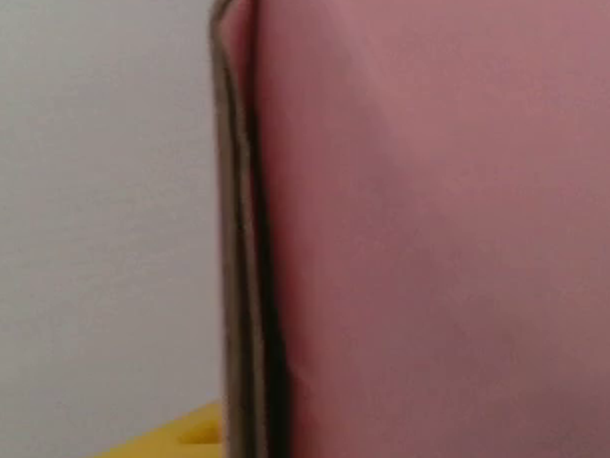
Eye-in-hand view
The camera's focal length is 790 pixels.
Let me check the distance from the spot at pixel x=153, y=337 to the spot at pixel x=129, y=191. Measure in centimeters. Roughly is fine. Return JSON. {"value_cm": 5}
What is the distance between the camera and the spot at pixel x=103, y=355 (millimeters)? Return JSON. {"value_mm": 239}
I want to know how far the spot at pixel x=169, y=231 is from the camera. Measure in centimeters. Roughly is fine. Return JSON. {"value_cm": 26}
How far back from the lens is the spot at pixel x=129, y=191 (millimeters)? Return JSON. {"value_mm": 256}
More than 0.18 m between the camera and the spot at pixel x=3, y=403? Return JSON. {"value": true}
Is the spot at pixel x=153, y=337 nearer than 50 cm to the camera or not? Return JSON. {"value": true}
